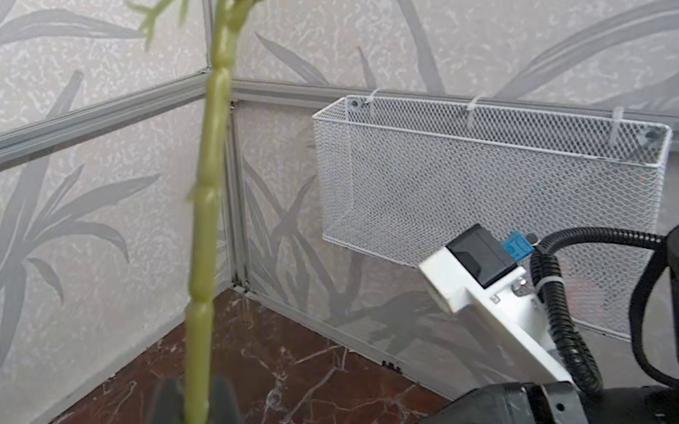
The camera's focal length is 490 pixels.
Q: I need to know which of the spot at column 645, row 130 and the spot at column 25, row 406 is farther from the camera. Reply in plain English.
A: The spot at column 25, row 406 is farther.
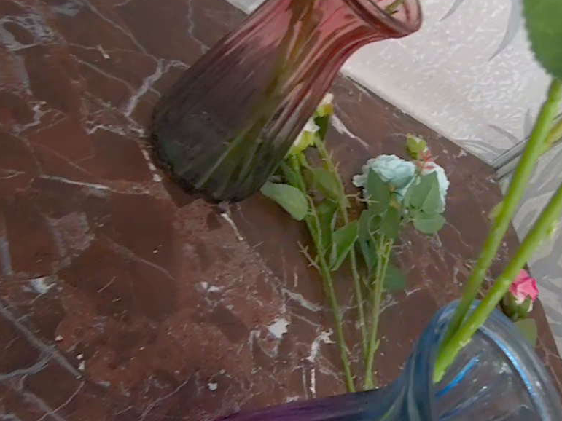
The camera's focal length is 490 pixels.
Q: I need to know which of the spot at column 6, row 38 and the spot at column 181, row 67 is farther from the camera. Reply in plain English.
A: The spot at column 181, row 67 is farther.
